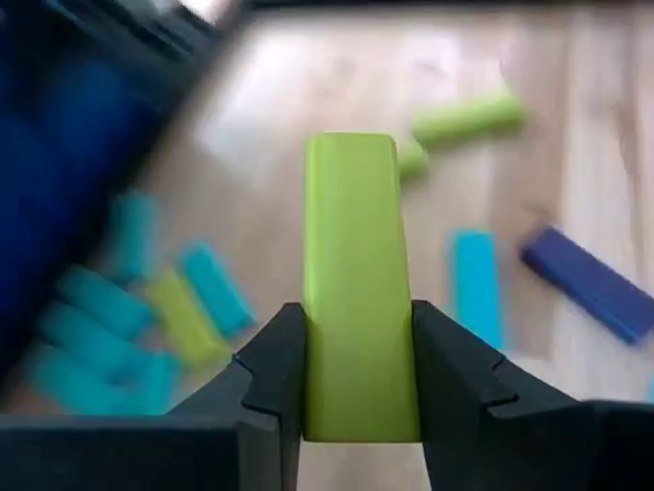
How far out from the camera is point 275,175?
33.3cm

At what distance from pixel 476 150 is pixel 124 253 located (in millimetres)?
255

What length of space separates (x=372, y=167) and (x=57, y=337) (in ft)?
0.857

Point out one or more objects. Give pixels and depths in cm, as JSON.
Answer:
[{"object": "lime block", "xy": [353, 259], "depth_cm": 10.1}]

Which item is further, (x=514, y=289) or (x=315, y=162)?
(x=514, y=289)

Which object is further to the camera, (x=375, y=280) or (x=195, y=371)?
(x=195, y=371)

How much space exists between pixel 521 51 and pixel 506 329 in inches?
9.20

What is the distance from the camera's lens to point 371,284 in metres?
0.098

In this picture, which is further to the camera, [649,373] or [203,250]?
[203,250]

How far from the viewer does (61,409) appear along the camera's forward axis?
25.3cm

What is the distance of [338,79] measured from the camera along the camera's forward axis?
37.4 cm

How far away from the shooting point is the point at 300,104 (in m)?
0.366

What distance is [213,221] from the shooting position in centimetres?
31.9

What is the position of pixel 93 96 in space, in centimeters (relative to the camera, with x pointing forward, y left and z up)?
(27.3, 14.9, 9.5)

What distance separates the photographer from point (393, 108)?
1.129 ft

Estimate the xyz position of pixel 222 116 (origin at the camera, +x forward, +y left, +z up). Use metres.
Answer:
(0.377, 0.090, 0.111)

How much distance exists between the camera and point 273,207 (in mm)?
318

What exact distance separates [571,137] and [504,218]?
81 millimetres
